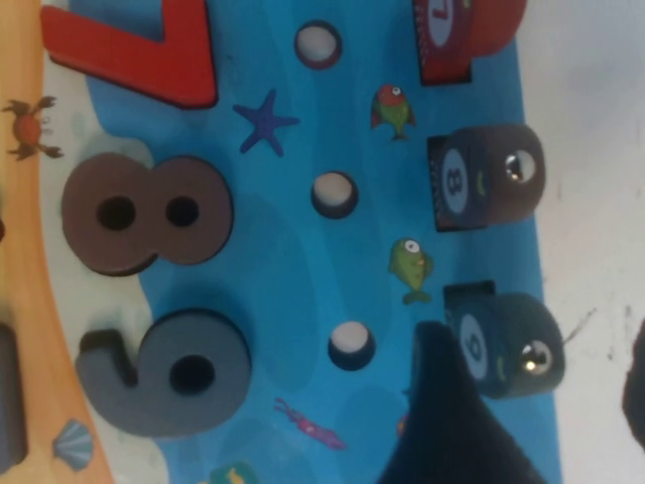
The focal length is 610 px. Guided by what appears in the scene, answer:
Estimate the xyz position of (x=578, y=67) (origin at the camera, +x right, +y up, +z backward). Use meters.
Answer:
(0.073, 0.050, -0.170)

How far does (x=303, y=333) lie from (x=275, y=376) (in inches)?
0.50

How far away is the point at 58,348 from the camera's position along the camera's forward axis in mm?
146

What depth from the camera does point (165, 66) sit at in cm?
14.4

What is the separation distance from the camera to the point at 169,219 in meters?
0.144

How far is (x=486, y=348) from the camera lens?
13.6 centimetres

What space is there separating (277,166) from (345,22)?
0.041 meters

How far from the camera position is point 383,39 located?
0.519 feet

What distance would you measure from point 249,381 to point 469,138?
0.076 meters

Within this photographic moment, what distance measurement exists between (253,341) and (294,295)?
0.050 ft

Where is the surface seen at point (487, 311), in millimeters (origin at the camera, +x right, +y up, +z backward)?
(39, -14, -138)

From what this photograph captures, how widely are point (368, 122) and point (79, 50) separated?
0.071 meters

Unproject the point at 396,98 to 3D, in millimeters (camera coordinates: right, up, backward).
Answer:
(21, 39, -158)

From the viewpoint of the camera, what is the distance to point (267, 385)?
5.95 inches

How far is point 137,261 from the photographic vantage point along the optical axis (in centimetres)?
14.2

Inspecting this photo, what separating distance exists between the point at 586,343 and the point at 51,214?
144mm

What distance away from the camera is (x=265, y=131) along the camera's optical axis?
6.03 inches

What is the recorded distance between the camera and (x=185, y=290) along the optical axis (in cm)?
14.9
